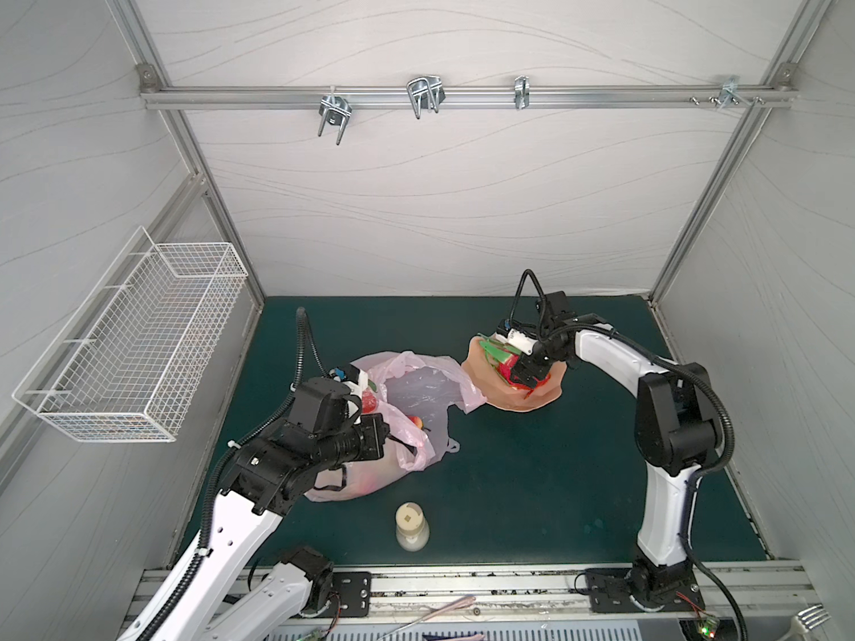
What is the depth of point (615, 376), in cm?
65.0
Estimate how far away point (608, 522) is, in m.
0.836
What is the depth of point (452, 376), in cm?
87.2
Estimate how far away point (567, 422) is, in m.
1.001
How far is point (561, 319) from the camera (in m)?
0.818
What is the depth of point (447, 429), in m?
0.956
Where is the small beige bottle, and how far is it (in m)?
(413, 531), 0.737 m
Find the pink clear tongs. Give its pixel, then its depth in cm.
(463, 600), 74.2 cm
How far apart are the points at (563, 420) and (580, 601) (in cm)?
37.4
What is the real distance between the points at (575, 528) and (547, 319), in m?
0.421
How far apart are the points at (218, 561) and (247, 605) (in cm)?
18.6
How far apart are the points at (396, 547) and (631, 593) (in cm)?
43.3
